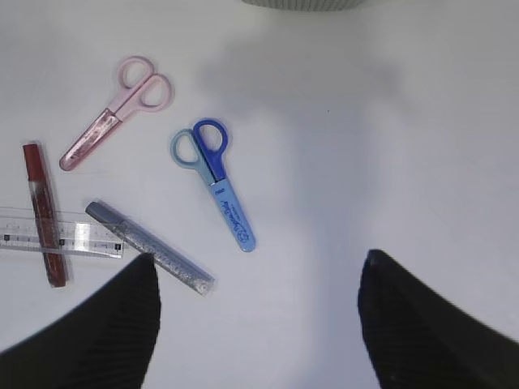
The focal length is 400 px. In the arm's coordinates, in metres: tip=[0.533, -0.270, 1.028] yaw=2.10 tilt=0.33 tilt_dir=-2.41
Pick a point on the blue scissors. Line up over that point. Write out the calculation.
Blue scissors: pixel (216, 179)
Where the gripper would land: (270, 181)
Gap right in the image: about -0.047 m
Gap up in the image: about 0.002 m
Image right, in the arm's axes = (cos(yaw), sin(yaw)) = (cos(2.10), sin(2.10)) = (-0.505, 0.863)
Image up, in the arm's axes = (-sin(yaw), cos(yaw)) = (-0.863, -0.505)
Move = gap right * image right + gap up * image up = -0.047 * (-0.505, 0.863) + 0.002 * (-0.863, -0.505) = (0.022, -0.042) m
New position = tip + move = (0.533, -0.270) + (0.022, -0.042) = (0.555, -0.312) m
Distance to move = sqrt(0.022^2 + (-0.042)^2) = 0.047 m
Lined up before the move (within 0.02 m)? 0.047 >= 0.02, so no
